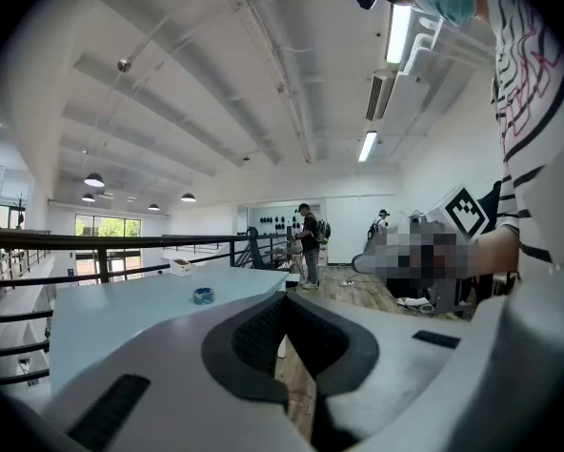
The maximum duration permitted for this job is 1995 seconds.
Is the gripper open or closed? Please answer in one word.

Open

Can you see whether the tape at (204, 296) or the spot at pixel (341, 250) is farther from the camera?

In this photo, of the tape at (204, 296) and the spot at pixel (341, 250), the more distant one is the spot at pixel (341, 250).

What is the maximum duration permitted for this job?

1995 seconds

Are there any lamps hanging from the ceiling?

Yes, there are.

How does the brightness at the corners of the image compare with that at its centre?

The corners of the image are noticeably darker than the centre.

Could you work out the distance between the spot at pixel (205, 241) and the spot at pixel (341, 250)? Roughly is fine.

In the real scene, the spot at pixel (205, 241) and the spot at pixel (341, 250) are separated by 4.0 m, point to point.

